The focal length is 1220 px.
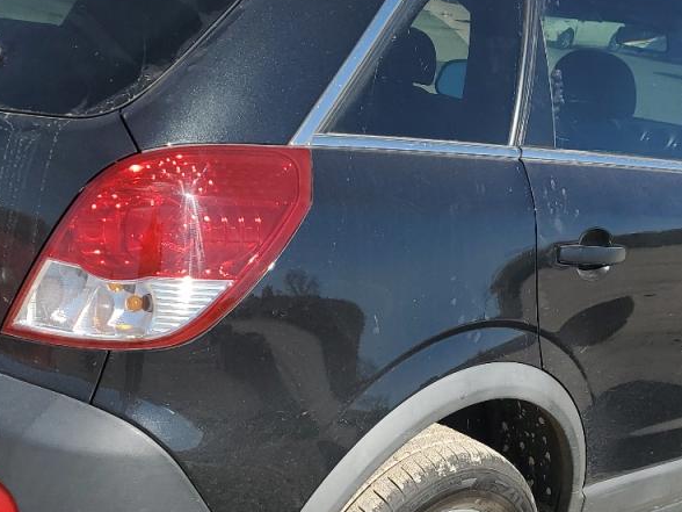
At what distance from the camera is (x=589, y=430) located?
2892mm

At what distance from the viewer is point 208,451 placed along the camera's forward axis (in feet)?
7.00

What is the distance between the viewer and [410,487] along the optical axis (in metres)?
2.40

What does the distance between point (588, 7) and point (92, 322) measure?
1.56 metres

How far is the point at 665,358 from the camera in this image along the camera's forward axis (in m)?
3.02

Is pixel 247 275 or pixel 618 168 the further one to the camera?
pixel 618 168

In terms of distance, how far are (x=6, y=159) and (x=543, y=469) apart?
145 cm

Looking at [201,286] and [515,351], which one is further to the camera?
[515,351]

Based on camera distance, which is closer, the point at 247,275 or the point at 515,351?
the point at 247,275

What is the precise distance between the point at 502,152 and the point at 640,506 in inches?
43.8

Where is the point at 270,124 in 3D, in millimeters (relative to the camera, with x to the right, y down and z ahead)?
(-126, -236, 2246)

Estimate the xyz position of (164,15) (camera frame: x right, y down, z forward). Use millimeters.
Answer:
(-327, -444, 2323)

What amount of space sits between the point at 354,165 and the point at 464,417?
2.47ft

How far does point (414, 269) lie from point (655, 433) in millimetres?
1087

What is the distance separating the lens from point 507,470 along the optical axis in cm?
265

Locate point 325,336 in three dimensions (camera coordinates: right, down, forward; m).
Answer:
(-0.03, 0.15, 2.23)

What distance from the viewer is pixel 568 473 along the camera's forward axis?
2872mm

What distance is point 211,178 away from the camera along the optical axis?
215 cm

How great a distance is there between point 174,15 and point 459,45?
69 centimetres

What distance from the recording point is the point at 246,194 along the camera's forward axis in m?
2.17

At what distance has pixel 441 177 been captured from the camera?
2.49 m
